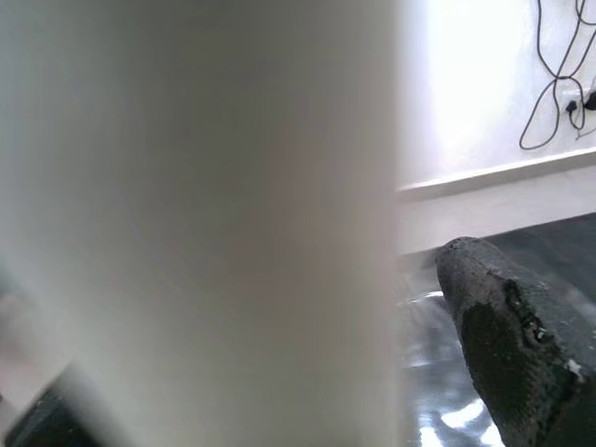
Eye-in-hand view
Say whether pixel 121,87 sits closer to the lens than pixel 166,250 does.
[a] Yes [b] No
[b]
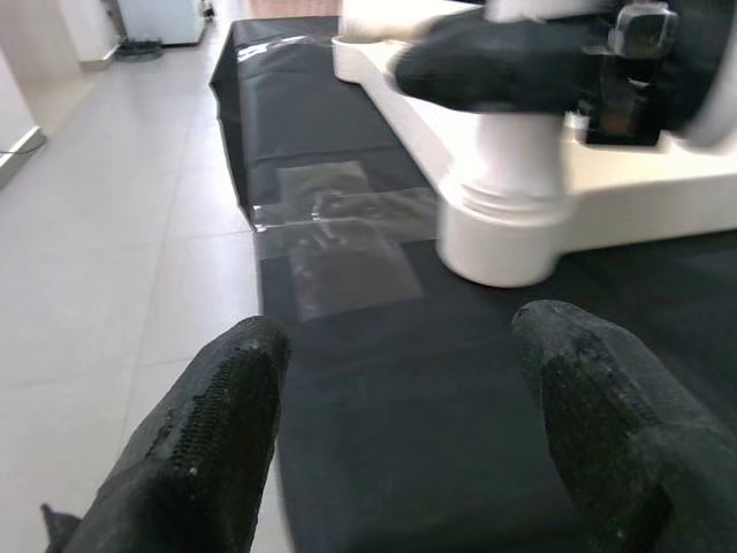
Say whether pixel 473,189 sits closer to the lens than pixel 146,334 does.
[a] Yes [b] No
[a]
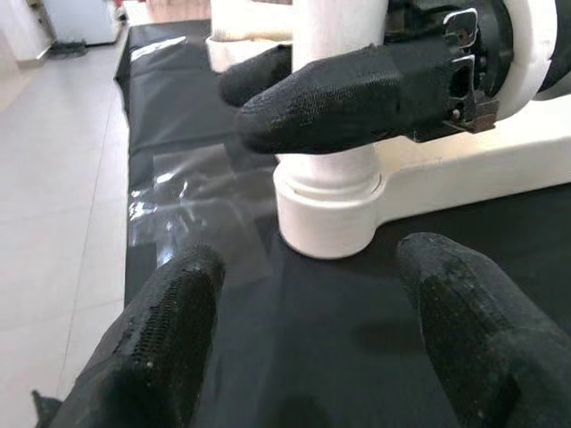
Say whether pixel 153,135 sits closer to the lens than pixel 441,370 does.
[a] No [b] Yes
[a]
